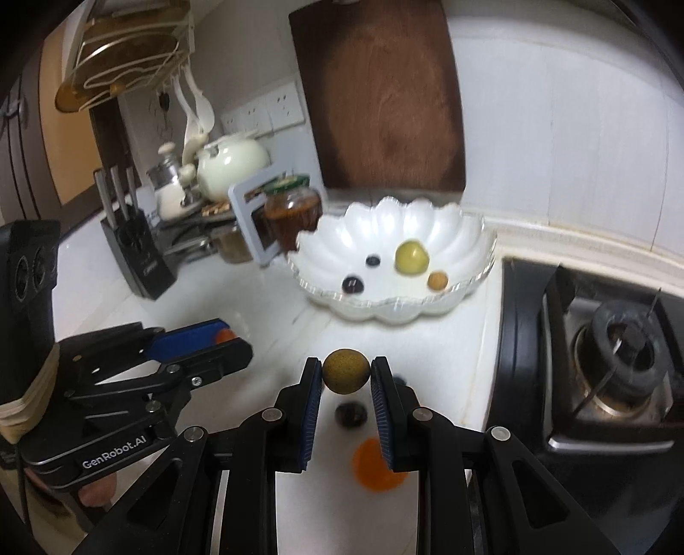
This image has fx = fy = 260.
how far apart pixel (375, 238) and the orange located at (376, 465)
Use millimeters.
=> Approx. 363 mm
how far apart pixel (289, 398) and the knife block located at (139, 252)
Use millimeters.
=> Approx. 579 mm
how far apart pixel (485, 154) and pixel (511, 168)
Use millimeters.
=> Approx. 48 mm
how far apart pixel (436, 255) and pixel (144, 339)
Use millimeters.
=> Approx. 390 mm
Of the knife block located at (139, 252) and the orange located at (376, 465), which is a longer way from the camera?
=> The knife block
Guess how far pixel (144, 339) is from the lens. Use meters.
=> Approx. 0.127 m
